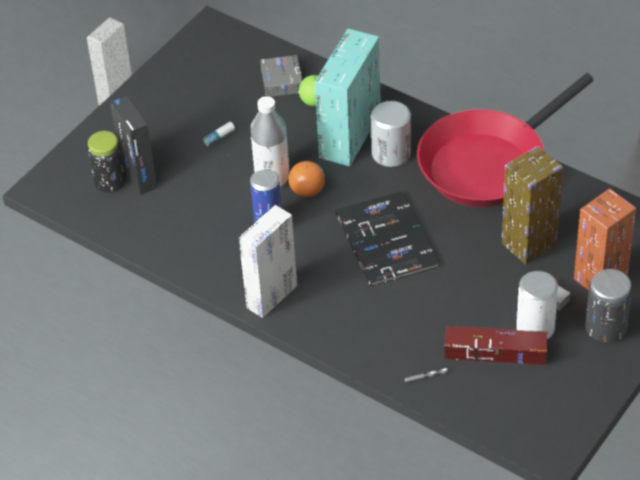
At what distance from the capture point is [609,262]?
3253mm

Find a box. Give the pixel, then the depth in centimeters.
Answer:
[604, 237], 319.3 centimeters

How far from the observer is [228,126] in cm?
361.5

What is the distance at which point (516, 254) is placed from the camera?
3381 mm

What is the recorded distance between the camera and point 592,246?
3.238 metres

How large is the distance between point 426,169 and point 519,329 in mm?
416

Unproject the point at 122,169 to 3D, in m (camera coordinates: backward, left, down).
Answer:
(-3.511, 0.374, -0.134)

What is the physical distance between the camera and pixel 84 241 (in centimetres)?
346.5

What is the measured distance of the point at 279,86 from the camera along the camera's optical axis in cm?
367.3

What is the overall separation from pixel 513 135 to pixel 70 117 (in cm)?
173.6

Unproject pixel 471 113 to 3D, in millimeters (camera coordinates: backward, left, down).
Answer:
(-3579, -293, -244)

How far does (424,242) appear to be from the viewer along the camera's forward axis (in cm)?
340.5

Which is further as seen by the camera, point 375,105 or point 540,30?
point 540,30

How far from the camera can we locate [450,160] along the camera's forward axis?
354.9 centimetres

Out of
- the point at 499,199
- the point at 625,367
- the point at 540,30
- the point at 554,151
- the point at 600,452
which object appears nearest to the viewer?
the point at 625,367

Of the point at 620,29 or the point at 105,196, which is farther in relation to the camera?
the point at 620,29

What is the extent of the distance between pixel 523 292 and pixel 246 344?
1.355 meters

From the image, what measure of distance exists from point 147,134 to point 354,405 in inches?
43.57
